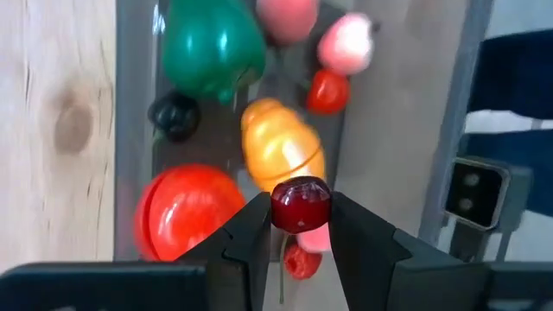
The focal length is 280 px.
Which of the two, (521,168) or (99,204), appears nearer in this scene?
(99,204)

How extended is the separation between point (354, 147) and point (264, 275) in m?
0.135

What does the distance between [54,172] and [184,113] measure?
81 mm

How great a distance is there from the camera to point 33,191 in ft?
0.493

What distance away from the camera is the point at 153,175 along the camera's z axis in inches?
6.57

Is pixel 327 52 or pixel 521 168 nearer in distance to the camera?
pixel 327 52

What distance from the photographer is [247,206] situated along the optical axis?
0.090 meters

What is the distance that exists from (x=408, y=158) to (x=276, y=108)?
123mm

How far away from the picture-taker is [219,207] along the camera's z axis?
0.132 metres

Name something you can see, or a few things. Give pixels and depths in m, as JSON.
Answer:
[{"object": "produce", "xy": [278, 144], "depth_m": 0.149}, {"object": "dark red cherry", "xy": [301, 205], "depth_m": 0.098}]

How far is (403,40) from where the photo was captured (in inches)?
7.79

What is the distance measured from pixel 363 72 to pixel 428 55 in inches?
2.33

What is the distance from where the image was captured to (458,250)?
213 millimetres

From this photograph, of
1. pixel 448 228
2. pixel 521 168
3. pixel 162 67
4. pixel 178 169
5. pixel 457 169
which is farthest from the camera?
pixel 448 228

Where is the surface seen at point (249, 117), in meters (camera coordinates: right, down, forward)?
(-0.016, -0.022, 0.155)

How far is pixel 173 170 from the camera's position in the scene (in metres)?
0.136

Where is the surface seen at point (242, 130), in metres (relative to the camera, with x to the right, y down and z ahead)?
(-0.020, -0.016, 0.160)

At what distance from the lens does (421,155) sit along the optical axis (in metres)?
0.222
